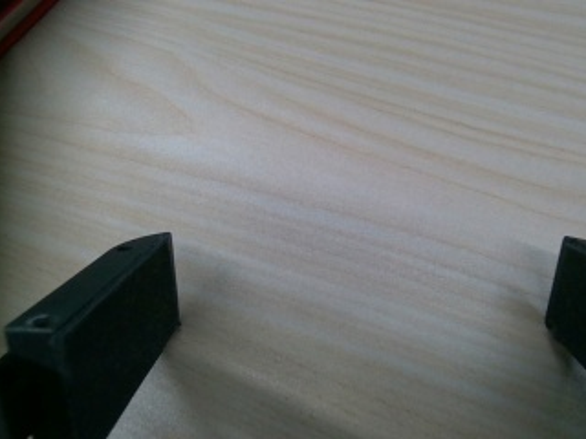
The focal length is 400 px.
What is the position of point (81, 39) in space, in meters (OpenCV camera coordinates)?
(-0.078, -0.067, 0.152)

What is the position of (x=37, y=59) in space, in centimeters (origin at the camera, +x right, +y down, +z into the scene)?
(-9.1, -5.7, 14.8)

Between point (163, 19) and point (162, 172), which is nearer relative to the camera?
point (162, 172)

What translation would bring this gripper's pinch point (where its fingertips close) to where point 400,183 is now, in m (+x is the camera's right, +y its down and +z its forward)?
(0.014, -0.017, 0.002)

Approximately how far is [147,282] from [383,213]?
6.4 cm

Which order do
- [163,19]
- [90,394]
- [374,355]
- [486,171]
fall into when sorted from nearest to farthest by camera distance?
[90,394], [374,355], [486,171], [163,19]

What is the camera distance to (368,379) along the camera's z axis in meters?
0.090

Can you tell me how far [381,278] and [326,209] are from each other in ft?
0.081

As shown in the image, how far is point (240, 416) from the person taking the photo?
0.088 meters

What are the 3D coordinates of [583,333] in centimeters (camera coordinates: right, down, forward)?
(5.5, 2.2, 7.1)

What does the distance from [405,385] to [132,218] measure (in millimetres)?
84

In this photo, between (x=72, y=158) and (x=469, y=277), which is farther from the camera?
(x=72, y=158)

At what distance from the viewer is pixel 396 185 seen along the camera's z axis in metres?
0.113

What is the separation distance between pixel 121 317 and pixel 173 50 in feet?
0.368

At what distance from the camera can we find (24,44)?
0.152m

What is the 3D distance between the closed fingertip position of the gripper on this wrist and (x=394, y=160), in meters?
0.029

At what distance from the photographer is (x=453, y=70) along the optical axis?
0.133 m

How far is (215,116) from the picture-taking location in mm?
130

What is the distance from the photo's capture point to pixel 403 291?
98 millimetres

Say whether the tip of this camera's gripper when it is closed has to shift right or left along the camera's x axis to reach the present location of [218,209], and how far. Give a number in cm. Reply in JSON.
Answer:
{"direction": "left", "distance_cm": 3.8}

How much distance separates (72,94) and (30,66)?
2.3cm

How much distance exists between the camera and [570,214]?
4.13 inches

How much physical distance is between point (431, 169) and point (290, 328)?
61 millimetres

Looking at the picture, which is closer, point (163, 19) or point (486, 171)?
point (486, 171)

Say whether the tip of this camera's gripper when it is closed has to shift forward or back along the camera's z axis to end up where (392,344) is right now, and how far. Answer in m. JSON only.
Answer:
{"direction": "back", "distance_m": 0.019}

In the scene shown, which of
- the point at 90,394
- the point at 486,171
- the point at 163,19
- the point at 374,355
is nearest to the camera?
the point at 90,394

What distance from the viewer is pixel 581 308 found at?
7.1 cm
